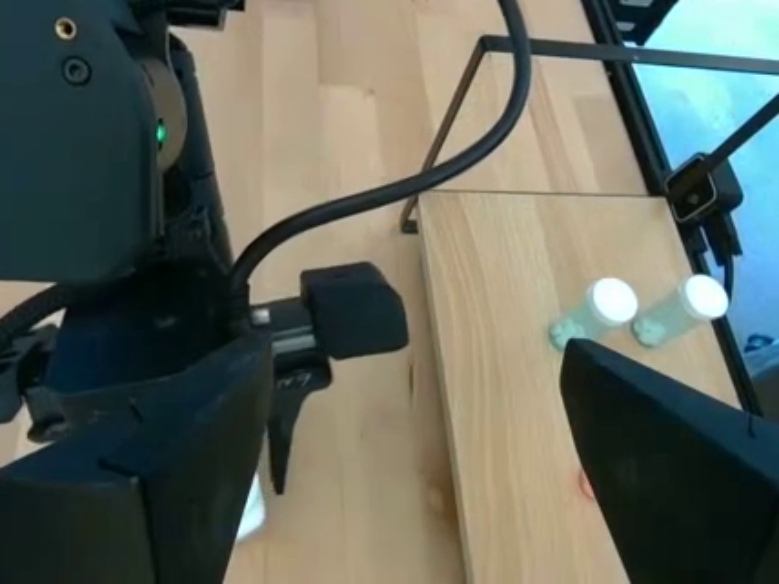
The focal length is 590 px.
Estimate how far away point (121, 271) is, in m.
0.15
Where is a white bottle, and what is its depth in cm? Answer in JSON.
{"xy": [694, 304], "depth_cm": 33.3}
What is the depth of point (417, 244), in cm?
44.4
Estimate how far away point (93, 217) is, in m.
0.14
